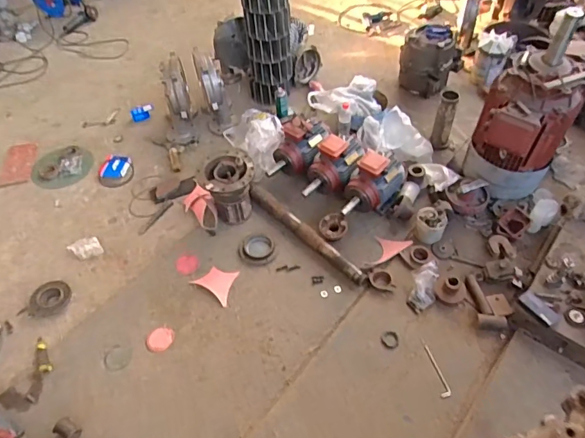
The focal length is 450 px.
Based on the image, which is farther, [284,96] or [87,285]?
[284,96]

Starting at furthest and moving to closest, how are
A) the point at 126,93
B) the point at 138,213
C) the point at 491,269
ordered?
1. the point at 126,93
2. the point at 138,213
3. the point at 491,269

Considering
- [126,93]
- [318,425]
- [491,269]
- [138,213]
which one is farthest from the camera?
[126,93]

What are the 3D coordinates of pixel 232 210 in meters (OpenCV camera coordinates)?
(-0.251, -0.034, 1.918)

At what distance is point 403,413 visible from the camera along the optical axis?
1438 millimetres

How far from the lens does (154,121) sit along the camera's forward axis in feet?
8.02

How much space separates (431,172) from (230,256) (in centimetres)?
94.9

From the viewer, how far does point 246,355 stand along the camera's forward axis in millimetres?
1553

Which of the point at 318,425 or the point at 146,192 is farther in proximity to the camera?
the point at 146,192

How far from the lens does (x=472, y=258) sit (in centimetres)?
176.2

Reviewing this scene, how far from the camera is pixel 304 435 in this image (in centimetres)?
140.3

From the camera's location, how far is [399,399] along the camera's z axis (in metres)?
1.47

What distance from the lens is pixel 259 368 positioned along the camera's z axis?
152.5 centimetres

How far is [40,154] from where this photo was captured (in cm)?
231.5

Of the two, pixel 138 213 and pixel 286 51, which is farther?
pixel 286 51

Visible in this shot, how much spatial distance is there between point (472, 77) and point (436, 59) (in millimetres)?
356

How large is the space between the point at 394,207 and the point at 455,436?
34.97 inches

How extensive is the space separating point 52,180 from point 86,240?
0.47 metres

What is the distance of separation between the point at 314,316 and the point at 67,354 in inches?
34.97

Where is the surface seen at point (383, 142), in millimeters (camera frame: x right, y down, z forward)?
(424, -354, 2093)

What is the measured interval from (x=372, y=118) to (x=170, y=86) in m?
0.96

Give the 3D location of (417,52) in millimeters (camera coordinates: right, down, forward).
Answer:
(632, -844, 2295)

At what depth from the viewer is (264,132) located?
6.636ft
